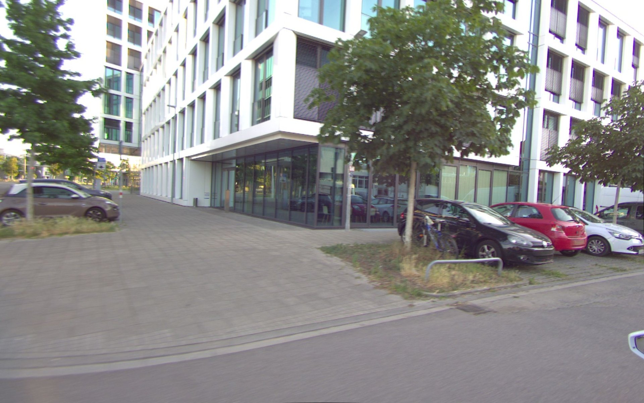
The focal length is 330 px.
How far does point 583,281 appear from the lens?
6747 millimetres

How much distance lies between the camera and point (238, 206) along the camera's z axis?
22.3 m

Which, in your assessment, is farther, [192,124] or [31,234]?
[192,124]

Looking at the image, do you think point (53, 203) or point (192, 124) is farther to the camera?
point (192, 124)

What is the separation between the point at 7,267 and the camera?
5.86m

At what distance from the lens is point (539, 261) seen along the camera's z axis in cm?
815

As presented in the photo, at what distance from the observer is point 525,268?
24.5 ft

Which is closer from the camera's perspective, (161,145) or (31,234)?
(31,234)

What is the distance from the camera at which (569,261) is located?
871 centimetres

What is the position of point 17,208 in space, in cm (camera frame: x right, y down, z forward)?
(-1045, 15, 1124)

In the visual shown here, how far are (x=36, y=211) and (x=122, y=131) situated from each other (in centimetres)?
4249

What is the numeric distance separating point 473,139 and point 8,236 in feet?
37.4

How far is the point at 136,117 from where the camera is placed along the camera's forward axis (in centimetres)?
4911

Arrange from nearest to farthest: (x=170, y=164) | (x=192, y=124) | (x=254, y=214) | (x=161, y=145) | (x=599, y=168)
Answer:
(x=599, y=168)
(x=254, y=214)
(x=192, y=124)
(x=170, y=164)
(x=161, y=145)

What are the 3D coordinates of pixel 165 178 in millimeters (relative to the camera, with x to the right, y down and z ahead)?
(-14313, -2160, 29662)

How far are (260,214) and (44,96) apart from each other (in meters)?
9.08

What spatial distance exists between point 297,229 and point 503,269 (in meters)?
6.57

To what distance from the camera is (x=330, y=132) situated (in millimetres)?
7151

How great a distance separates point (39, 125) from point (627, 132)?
18.2 meters

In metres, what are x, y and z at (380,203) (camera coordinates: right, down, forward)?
(3.37, -0.02, 19.72)

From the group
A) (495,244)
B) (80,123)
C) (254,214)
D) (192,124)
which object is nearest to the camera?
(495,244)

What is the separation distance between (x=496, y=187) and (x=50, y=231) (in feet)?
82.1

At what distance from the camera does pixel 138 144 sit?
49.6 m
